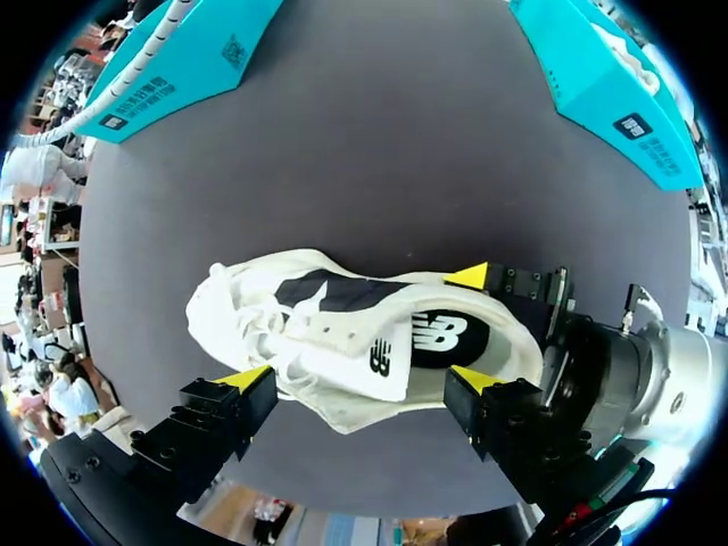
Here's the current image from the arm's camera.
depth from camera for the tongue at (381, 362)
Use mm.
Roughly 120 mm.
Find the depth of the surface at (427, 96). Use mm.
Roughly 191 mm.
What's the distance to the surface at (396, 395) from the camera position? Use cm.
Roughly 12.0 cm.
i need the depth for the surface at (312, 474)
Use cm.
Roughly 25.3 cm.
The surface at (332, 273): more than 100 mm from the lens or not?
Yep.
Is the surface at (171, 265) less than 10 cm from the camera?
Nope.
